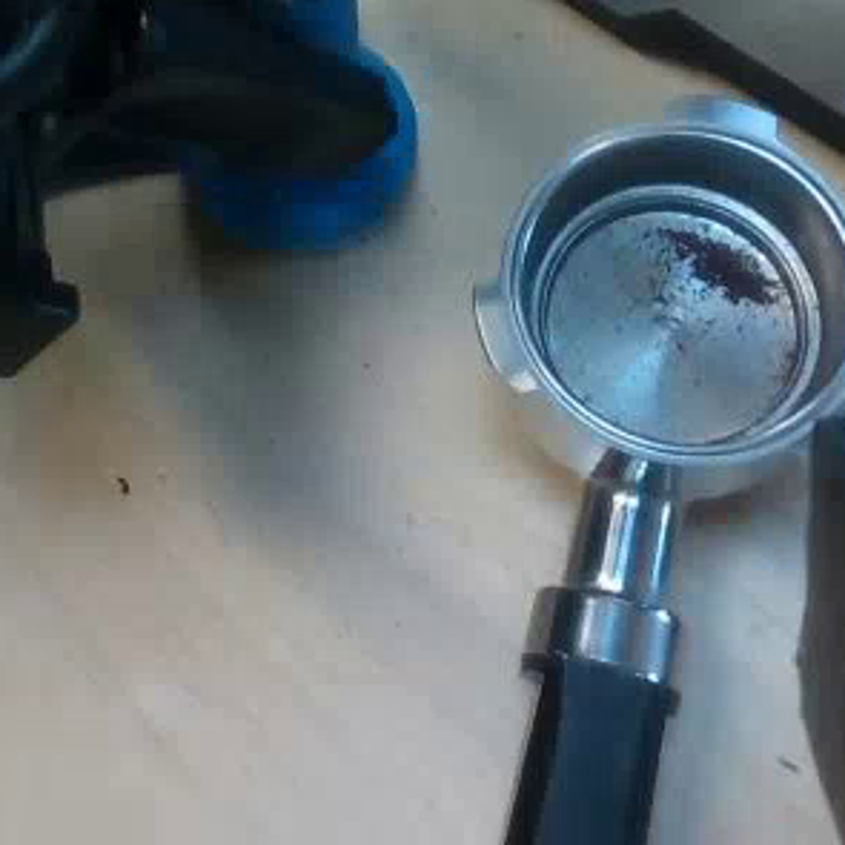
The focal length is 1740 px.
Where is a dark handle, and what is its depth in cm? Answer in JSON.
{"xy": [600, 717], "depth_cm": 28.1}
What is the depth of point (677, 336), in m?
0.302
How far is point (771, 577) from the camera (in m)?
0.326
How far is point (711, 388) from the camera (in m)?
0.298
